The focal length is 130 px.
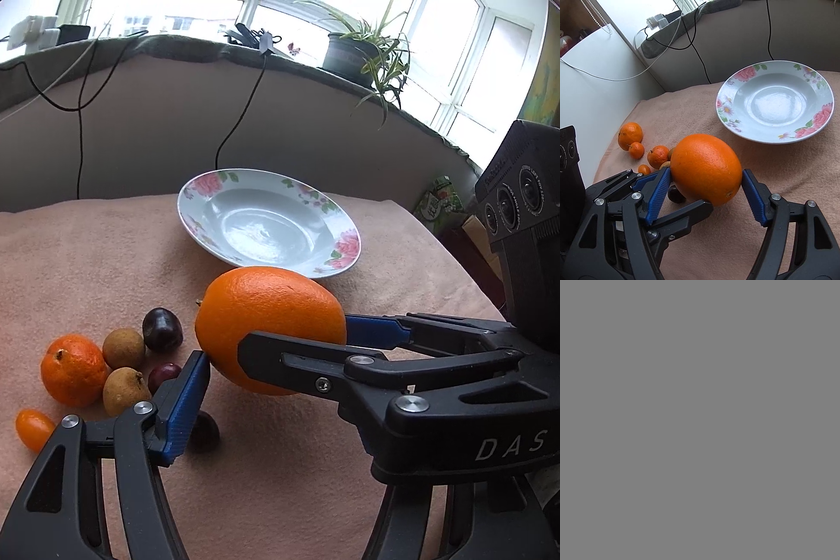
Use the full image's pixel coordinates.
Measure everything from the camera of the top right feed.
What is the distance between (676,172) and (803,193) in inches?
5.06

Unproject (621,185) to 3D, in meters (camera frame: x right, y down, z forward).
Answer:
(-0.085, 0.050, 0.120)

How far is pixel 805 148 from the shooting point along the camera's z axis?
120 mm

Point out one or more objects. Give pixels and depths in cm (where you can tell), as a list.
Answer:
- flowered plate (820, 116)
- big orange (704, 163): 9.8 cm

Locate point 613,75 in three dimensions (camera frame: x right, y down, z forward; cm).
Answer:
(-33.0, -24.1, 38.1)

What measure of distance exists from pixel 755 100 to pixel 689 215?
0.191 m

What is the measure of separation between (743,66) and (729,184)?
1.250ft

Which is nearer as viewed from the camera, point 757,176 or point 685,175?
point 685,175

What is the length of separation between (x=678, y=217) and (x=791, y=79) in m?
0.243

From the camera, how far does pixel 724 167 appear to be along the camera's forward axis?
0.097 meters

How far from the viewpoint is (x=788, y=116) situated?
150 millimetres

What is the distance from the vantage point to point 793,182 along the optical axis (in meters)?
0.107

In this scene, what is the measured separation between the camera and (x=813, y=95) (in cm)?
12.9

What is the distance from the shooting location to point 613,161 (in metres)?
0.332

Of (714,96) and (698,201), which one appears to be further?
(714,96)

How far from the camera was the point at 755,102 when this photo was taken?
7.61 inches

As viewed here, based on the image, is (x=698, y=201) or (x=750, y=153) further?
(x=750, y=153)

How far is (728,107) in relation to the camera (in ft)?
0.616
